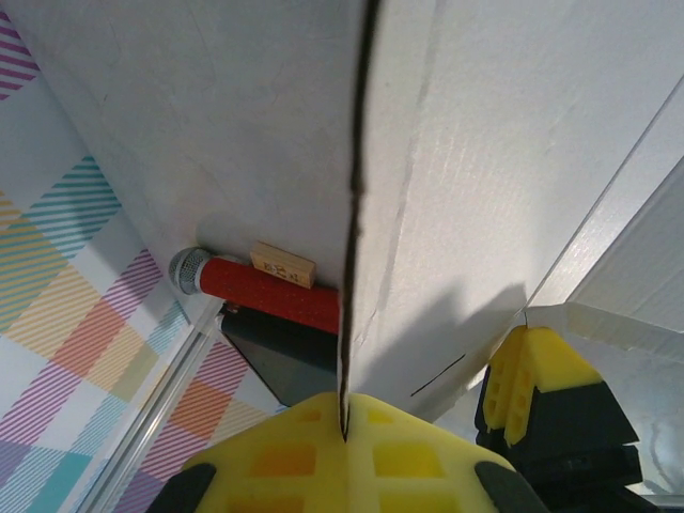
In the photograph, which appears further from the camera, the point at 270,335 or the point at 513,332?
the point at 270,335

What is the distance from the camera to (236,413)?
791mm

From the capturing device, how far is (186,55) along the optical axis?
9.40 inches

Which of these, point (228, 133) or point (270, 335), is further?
point (270, 335)

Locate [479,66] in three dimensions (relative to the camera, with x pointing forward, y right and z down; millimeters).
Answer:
(130, 44, -60)

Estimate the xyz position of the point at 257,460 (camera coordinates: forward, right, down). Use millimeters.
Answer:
(69, -13, 34)

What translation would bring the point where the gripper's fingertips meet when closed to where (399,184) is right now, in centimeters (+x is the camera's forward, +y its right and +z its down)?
(5.5, 2.0, -6.1)

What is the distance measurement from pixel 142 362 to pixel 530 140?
27.13 inches

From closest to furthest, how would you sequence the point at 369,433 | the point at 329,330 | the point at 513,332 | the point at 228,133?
the point at 369,433, the point at 513,332, the point at 228,133, the point at 329,330

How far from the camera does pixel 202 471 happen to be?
6.2 cm

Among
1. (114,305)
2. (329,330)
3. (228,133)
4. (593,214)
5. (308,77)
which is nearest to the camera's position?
(593,214)

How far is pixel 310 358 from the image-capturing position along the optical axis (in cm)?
40.4

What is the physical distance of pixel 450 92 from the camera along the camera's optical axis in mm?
133

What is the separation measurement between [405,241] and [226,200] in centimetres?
23.1

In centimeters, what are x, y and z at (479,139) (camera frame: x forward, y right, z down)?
(14.5, 4.9, -4.1)

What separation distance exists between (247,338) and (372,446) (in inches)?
14.75

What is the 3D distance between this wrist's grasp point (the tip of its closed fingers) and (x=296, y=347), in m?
0.324

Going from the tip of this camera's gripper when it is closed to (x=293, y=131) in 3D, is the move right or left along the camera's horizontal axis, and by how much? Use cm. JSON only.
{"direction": "left", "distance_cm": 2.8}

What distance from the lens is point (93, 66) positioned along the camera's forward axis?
281mm

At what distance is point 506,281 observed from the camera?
20.2cm

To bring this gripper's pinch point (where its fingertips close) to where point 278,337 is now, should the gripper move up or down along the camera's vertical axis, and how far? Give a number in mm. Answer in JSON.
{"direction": "down", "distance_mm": 43}

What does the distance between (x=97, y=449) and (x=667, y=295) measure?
755mm

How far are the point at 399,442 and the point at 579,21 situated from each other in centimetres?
13.4

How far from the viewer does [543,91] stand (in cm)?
13.9

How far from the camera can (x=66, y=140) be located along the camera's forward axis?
36.3 centimetres

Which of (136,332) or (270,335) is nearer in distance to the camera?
(270,335)

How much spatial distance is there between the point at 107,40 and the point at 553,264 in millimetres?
286
